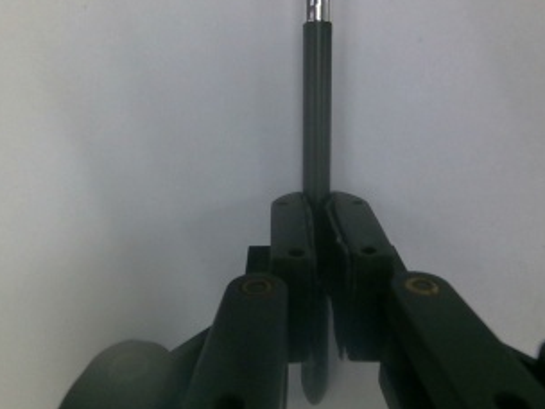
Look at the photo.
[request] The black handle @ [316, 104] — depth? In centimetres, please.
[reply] Roughly 10.3 centimetres.
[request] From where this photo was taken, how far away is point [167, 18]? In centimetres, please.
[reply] Roughly 11.1 centimetres.
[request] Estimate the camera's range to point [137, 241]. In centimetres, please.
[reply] Roughly 11.6 centimetres.
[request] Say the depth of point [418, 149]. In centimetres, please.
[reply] Roughly 10.6 centimetres.
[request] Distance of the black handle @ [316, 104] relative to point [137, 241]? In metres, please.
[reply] Roughly 0.065 metres.
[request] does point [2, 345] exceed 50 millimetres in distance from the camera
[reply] Yes.
